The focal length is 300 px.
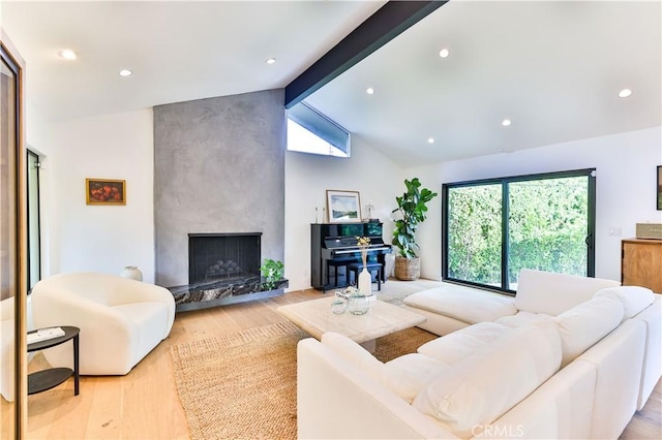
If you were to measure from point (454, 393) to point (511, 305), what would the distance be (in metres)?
2.66

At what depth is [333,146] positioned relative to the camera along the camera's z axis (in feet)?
19.4

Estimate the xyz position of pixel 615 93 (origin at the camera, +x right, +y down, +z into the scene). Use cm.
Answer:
(320, -142, 338)

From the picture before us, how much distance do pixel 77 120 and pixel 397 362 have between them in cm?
455

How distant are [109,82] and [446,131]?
15.0 ft

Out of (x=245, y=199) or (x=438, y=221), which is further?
(x=438, y=221)

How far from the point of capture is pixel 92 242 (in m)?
3.83

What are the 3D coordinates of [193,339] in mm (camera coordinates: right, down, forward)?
(-1494, 1302, 3273)

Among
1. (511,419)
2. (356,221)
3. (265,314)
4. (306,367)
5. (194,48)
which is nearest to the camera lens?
(511,419)

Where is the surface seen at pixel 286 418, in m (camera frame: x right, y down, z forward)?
(-0.30, 1.31, 1.97)

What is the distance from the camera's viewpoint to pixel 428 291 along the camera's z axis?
3592mm

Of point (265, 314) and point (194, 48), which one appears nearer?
point (194, 48)

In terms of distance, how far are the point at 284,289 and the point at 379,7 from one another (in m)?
4.24

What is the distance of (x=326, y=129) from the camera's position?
5.81 meters

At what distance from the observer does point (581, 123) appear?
3.96m

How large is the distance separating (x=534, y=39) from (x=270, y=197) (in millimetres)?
3955

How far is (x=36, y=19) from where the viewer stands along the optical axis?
71.5 inches

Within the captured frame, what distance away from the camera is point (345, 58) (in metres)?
3.39

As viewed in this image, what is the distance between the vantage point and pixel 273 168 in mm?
5109

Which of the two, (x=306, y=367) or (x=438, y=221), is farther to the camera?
(x=438, y=221)

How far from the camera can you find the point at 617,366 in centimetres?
147

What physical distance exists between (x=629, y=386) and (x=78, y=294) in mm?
4025

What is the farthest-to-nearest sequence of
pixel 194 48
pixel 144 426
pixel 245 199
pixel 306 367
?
pixel 245 199
pixel 194 48
pixel 144 426
pixel 306 367
